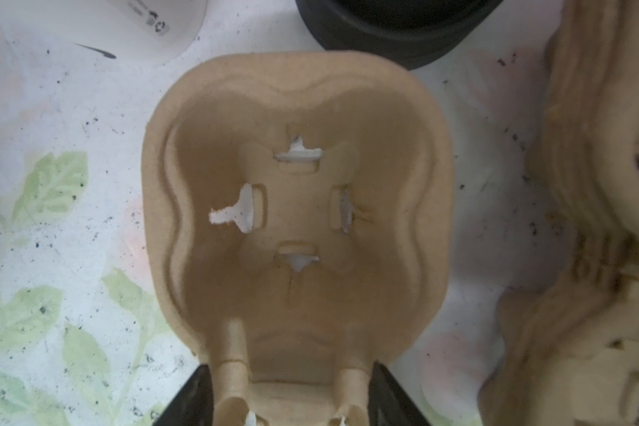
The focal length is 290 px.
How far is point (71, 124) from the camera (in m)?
0.150
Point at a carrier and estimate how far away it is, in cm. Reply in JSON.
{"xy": [297, 207], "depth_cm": 13.9}
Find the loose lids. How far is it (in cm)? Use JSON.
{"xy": [410, 3], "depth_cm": 9.8}
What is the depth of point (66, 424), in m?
0.166
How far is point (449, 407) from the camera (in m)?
0.145
